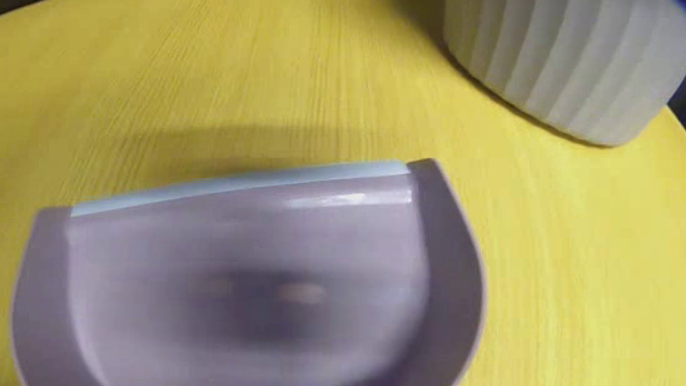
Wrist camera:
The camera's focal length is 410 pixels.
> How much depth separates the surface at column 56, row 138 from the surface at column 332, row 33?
From the camera, the surface at column 332, row 33 is more distant than the surface at column 56, row 138 by 7.6 cm.
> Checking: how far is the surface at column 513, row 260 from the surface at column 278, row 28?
Measured in 3D, the distance from the surface at column 513, row 260 to the surface at column 278, row 28 is 24.1 cm.
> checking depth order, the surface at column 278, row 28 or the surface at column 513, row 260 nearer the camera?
Comparing how far the surface at column 278, row 28 and the surface at column 513, row 260 are from the camera, the nearer is the surface at column 513, row 260.
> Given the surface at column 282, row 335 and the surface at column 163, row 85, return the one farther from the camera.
Measured from the camera, the farther of the surface at column 282, row 335 and the surface at column 163, row 85 is the surface at column 163, row 85.
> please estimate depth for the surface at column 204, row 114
Seen from the camera, the surface at column 204, row 114 lies at a depth of 22.2 cm.
